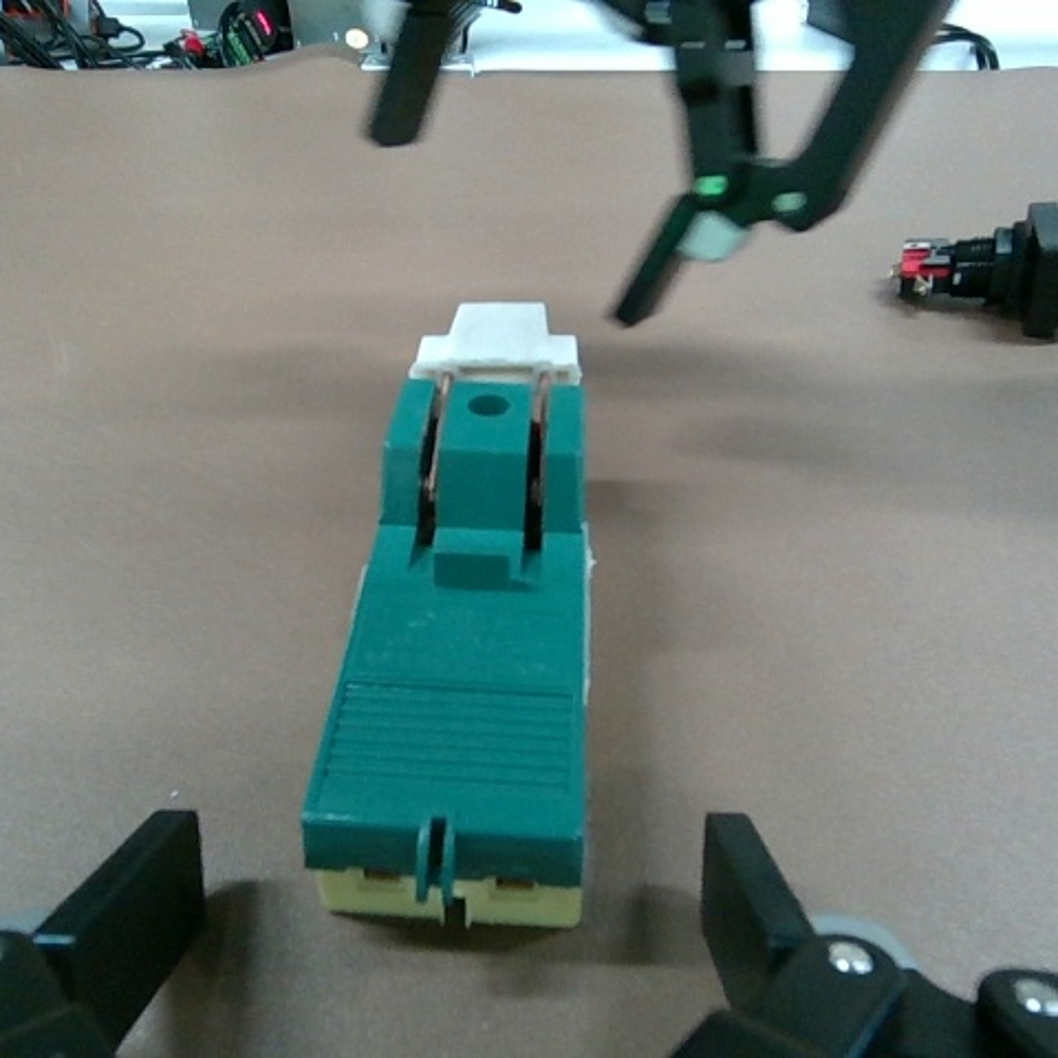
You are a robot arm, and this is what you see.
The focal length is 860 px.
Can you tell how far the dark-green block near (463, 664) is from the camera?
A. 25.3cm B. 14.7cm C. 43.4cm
B
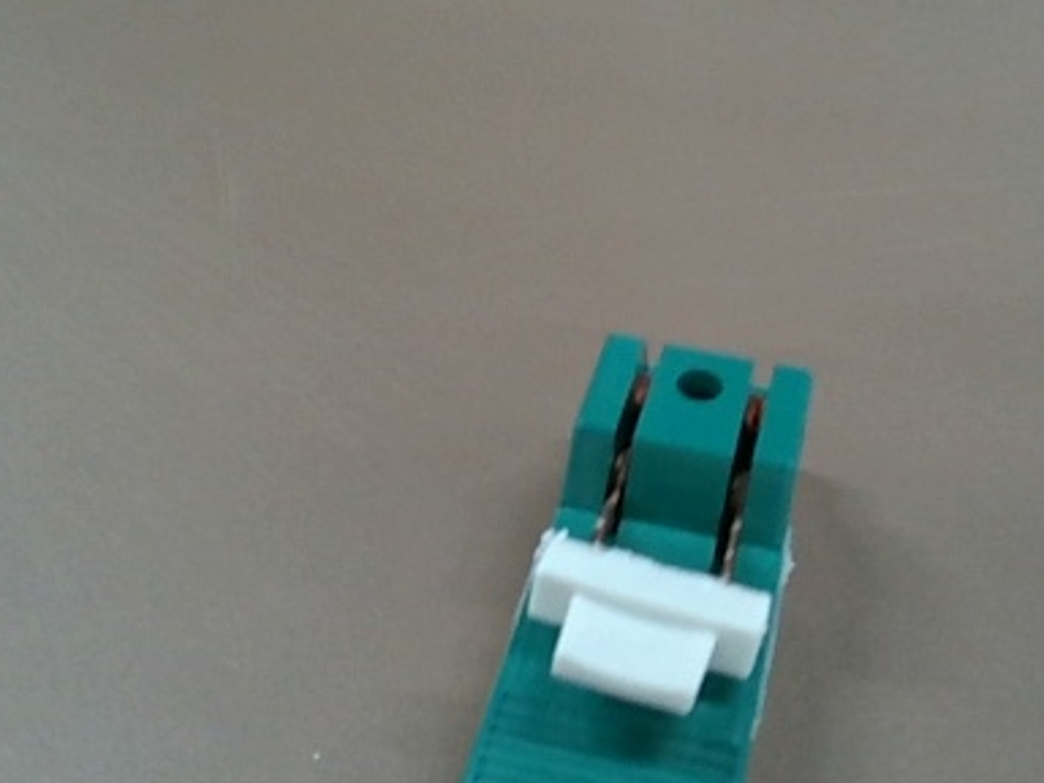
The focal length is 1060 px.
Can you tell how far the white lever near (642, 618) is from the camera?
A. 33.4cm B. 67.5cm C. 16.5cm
C
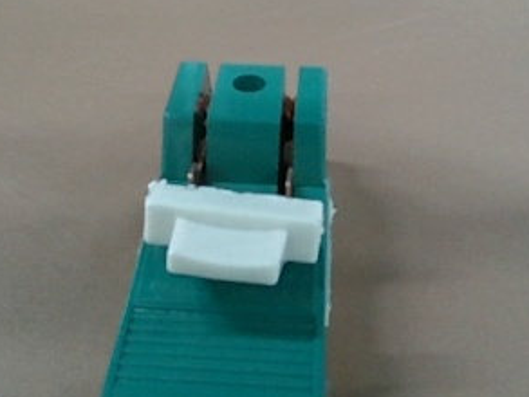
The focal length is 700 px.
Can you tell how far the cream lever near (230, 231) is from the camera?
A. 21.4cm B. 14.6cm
B
